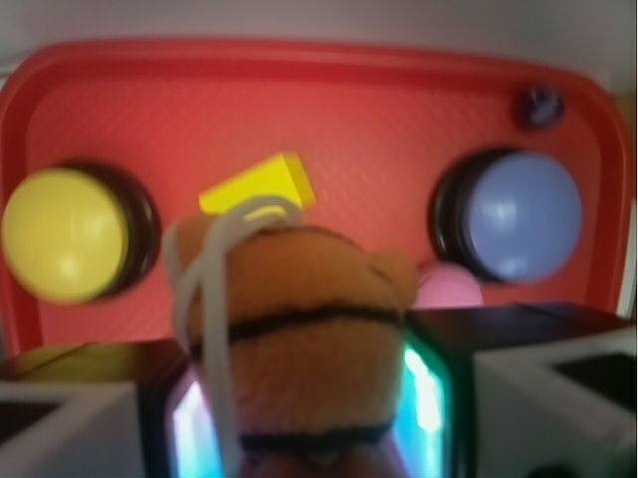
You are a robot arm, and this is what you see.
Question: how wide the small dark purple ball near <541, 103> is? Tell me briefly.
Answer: 0.024 m or so.

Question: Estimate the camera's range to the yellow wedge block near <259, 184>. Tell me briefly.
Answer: It's about 0.174 m away.

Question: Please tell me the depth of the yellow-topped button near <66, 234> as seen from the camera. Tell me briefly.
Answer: It's roughly 0.162 m from the lens.

